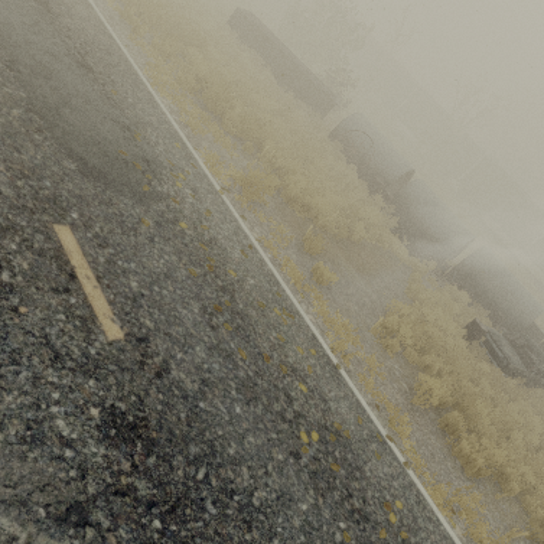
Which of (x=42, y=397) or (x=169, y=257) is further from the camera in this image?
(x=169, y=257)

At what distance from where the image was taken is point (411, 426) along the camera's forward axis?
25.7ft

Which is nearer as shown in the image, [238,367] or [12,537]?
[12,537]

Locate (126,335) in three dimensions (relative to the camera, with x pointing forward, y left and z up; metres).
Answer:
(4.86, 1.39, -0.63)

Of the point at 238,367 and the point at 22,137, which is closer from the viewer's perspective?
the point at 238,367

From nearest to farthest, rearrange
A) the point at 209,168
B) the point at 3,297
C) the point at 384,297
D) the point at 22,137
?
the point at 3,297 < the point at 22,137 < the point at 209,168 < the point at 384,297

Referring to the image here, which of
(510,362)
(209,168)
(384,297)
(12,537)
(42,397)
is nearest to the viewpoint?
(12,537)

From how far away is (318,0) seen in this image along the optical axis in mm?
29581

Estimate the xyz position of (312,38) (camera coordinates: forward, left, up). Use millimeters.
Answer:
(30229, -2820, 15374)

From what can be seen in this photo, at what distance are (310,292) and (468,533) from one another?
4777 millimetres

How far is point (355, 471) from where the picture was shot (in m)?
5.68

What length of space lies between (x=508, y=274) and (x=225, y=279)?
14935mm

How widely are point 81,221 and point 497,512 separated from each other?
8032 mm

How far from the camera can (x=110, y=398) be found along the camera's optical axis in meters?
4.25

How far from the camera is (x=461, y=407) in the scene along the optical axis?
8.91 meters

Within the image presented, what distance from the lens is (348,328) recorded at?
342 inches

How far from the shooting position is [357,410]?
22.1ft

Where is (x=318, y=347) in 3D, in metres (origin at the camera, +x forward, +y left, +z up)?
(7.30, -0.77, -1.19)

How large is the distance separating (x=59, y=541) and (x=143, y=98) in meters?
8.15

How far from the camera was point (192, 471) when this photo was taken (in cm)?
423
